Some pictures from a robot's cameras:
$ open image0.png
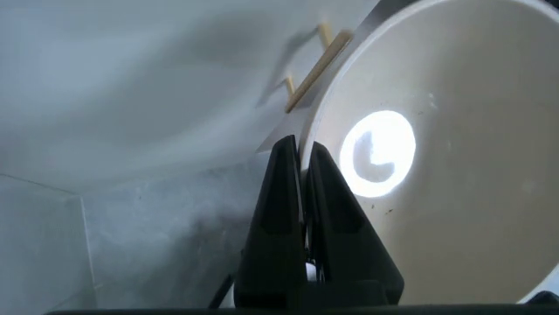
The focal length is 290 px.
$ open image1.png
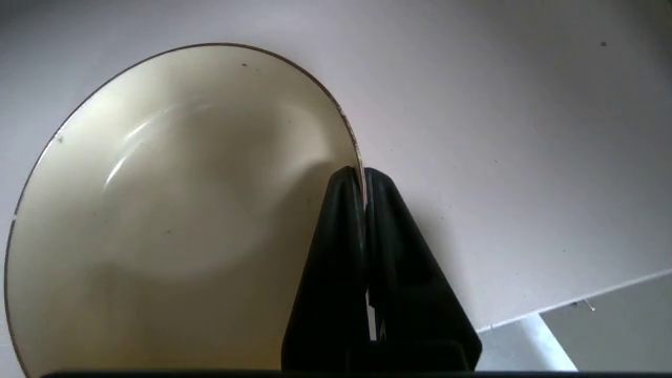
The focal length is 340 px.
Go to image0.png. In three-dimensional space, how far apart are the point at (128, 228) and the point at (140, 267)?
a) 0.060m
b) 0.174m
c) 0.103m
c
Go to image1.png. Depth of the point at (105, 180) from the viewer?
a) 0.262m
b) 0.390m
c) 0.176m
c
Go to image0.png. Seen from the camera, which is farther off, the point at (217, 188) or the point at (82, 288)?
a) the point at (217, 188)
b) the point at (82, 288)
a
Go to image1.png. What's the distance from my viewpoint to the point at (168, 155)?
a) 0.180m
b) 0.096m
a
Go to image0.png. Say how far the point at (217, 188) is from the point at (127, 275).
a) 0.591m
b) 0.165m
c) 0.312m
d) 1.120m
c
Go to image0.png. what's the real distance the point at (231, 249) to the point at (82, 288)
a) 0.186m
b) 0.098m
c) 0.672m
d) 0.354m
d
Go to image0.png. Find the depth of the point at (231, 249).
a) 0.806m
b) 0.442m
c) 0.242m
a
